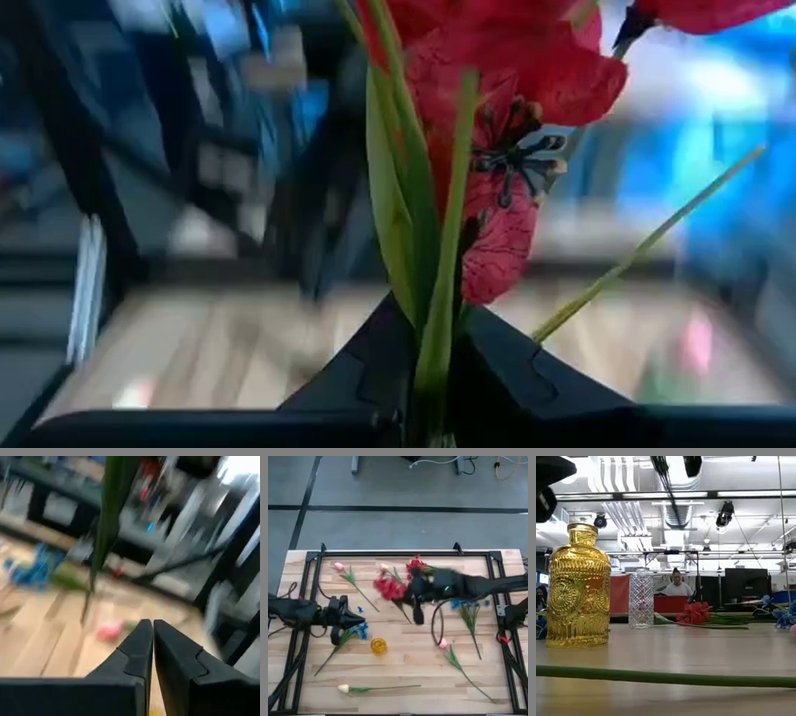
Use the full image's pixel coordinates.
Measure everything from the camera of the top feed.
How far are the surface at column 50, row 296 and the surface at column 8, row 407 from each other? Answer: Roughly 18.2 cm
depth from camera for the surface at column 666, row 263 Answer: Roughly 62.2 cm
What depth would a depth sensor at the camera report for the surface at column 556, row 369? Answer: Roughly 6.8 cm
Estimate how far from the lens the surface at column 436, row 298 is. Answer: Roughly 8.6 cm
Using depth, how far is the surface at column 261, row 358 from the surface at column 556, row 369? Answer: Roughly 49.3 cm
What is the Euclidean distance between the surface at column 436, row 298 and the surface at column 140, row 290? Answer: Roughly 61.9 cm
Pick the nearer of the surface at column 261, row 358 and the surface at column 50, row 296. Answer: The surface at column 261, row 358
